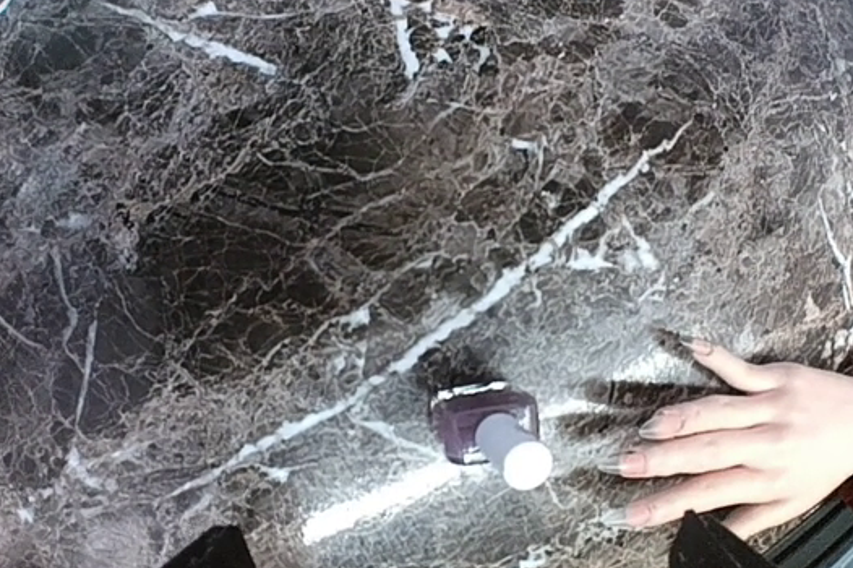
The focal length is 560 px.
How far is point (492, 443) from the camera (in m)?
0.168
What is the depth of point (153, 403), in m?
0.193
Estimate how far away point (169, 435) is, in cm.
19.4
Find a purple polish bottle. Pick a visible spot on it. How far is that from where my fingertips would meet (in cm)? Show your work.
Where the fingertips would meet: pixel (463, 559), depth ~ 9.2 cm
Purple polish bottle: pixel (484, 422), depth ~ 18.3 cm
Forward = object depth - fingertip depth = 18.3 - 9.2 = 9.1 cm
Right of the fingertips ~ 0.9 cm
Down from the fingertips ~ 0.0 cm
Distance = sqrt(forward**2 + right**2 + down**2) = sqrt(9.1**2 + 0.9**2 + 0.0**2) = 9.1 cm
